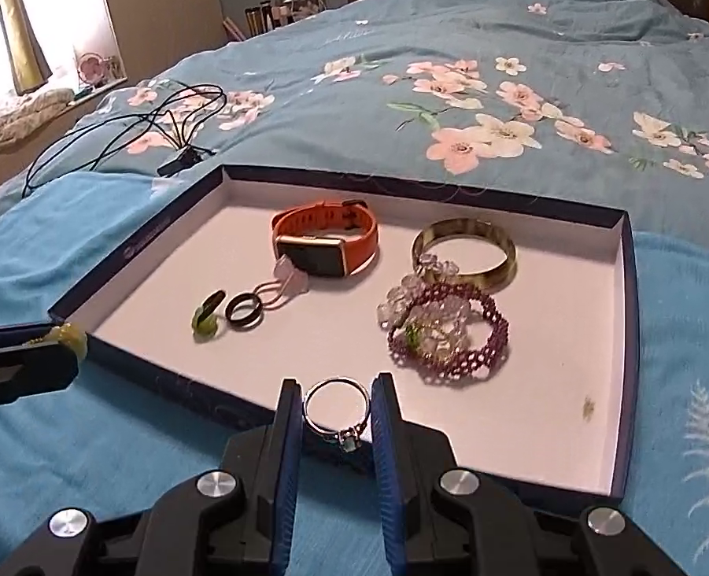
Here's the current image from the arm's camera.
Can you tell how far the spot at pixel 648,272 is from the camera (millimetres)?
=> approximately 251 mm
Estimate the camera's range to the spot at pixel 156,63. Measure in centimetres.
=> approximately 230.5 cm
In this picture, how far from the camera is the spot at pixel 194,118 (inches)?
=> approximately 35.6 in
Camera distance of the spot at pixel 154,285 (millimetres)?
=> approximately 304 mm
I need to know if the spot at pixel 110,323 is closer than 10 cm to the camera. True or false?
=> false
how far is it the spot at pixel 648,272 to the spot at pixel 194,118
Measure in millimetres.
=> approximately 889 mm
